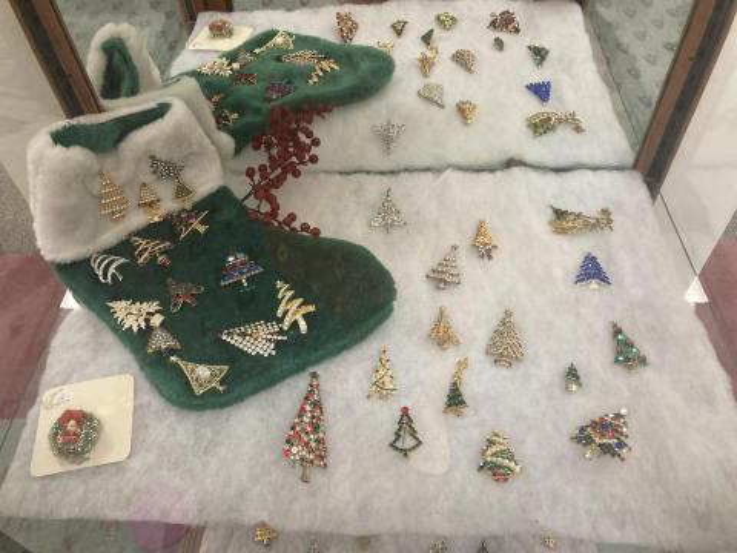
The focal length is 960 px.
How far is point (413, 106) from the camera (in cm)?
93.9
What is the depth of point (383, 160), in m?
0.899
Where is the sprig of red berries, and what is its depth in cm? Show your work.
Location: (283, 163)
Opposite edges: (266, 223), (303, 108)
Span in pixels = sqrt((303 - 266)**2 + (223 - 108)**2) = 121 px
Real span ~ 10.3 cm
Distance from the camera = focal length * real span / span in pixels = 960 * 10.3 / 121 = 81.7 cm
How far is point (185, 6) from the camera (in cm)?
105.1
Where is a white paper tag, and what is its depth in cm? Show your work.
Location: (97, 404)
Opposite edges: (31, 461), (132, 389)
Span in pixels = sqrt((132 - 31)**2 + (461 - 389)**2) = 124 px
Real span ~ 9.2 cm
Distance from the camera = focal length * real span / span in pixels = 960 * 9.2 / 124 = 71.2 cm
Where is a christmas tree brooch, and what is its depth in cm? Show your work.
Location: (307, 432)
Opposite edges: (303, 481), (313, 372)
Span in pixels = sqrt((313 - 303)**2 + (481 - 372)**2) = 109 px
Real span ~ 7.9 cm
Distance from the camera = focal length * real span / span in pixels = 960 * 7.9 / 109 = 69.6 cm
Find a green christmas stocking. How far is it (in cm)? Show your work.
Location: (192, 260)
Opposite edges: (33, 149), (330, 355)
Span in pixels = sqrt((330 - 33)**2 + (355 - 149)**2) = 361 px
Real span ~ 28.2 cm
Distance from the camera = focal length * real span / span in pixels = 960 * 28.2 / 361 = 75.0 cm
